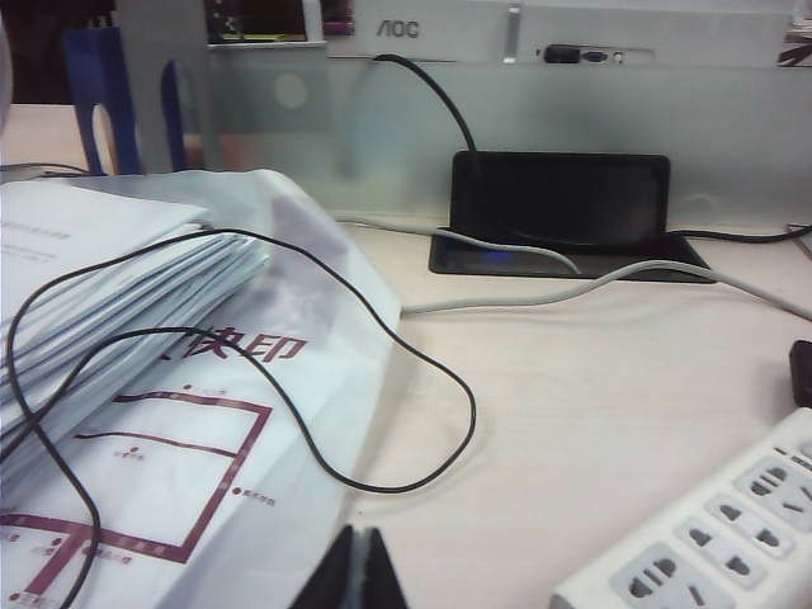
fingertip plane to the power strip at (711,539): 0.100 metres
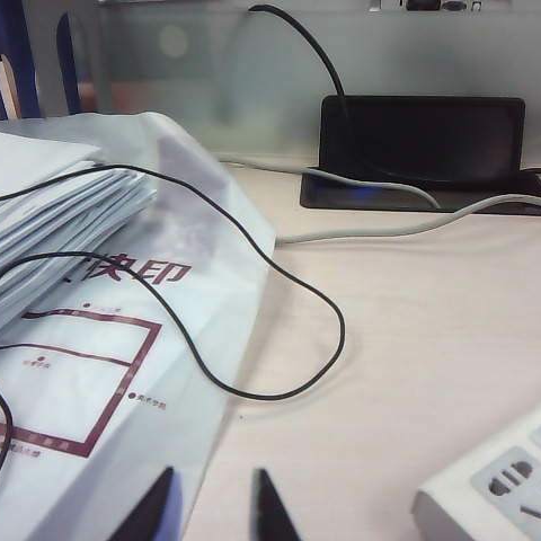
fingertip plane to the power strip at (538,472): 0.087 metres
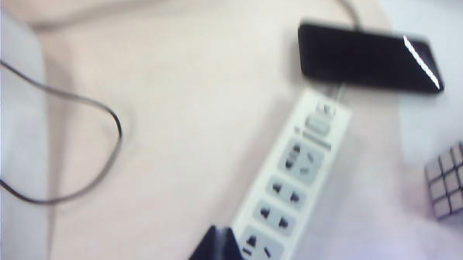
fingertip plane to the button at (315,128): 0.209 metres
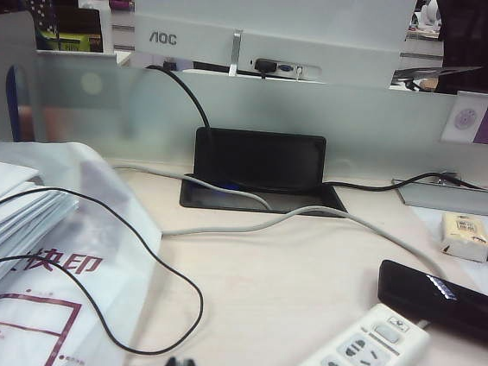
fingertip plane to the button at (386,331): 0.200 metres
